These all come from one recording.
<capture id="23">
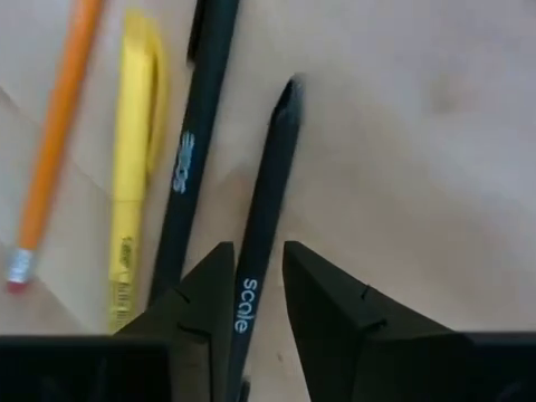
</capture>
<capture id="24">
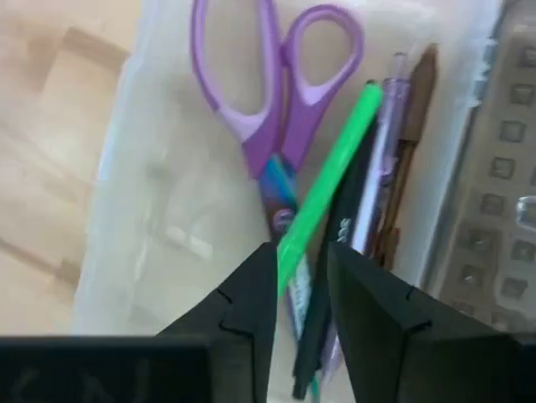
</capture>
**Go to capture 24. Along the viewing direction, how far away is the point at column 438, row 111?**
About 16.7 cm.

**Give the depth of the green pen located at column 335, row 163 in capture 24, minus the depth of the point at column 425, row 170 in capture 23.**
4.9 cm.

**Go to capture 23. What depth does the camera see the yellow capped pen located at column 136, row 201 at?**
About 11.7 cm.

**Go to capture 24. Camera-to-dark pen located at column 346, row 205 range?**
About 16.3 cm.

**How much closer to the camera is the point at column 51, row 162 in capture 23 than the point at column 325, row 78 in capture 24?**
4.7 cm.

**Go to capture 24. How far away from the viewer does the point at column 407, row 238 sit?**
About 17.1 cm.

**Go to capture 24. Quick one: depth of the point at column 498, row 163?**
About 16.6 cm.

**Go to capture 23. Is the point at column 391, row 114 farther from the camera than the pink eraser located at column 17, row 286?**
No.

